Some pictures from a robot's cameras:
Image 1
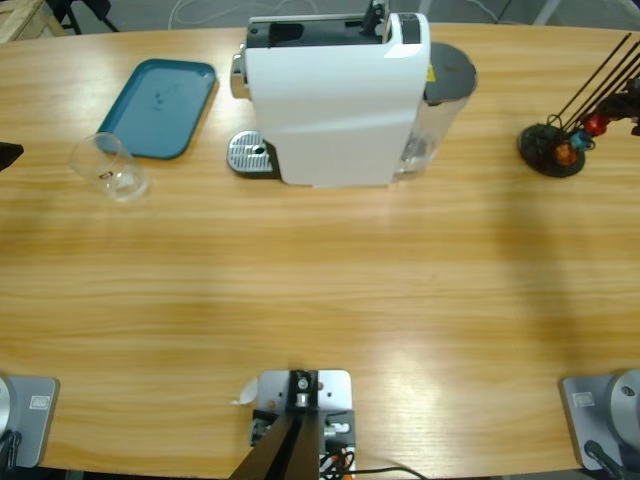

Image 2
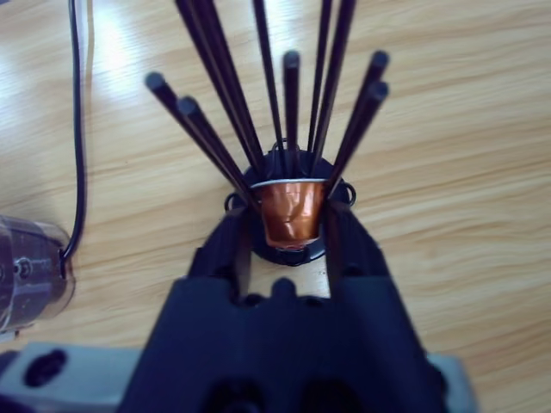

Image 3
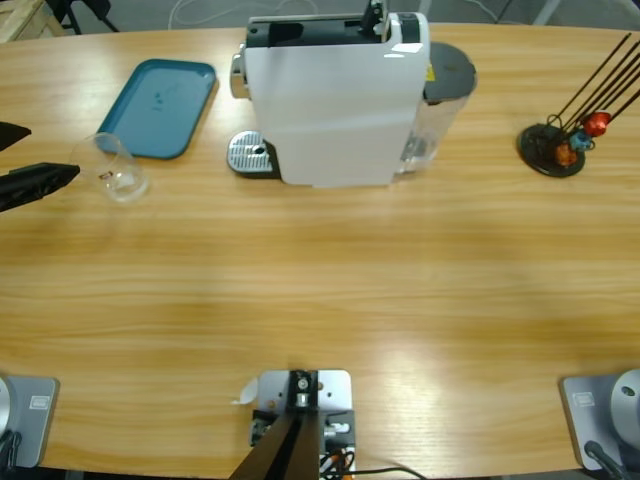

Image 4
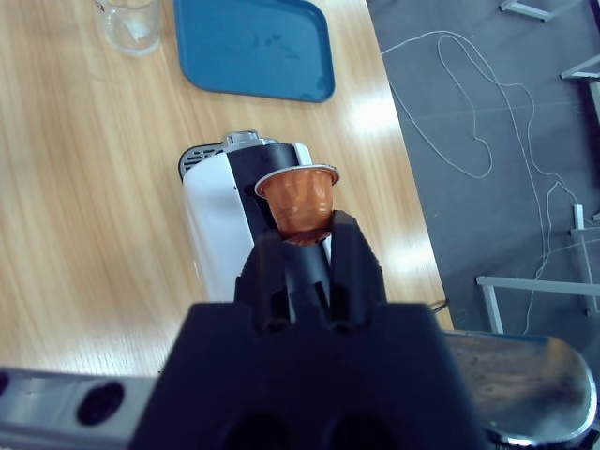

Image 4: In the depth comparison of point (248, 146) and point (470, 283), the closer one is point (248, 146).
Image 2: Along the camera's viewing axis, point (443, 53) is 264 millimetres out.
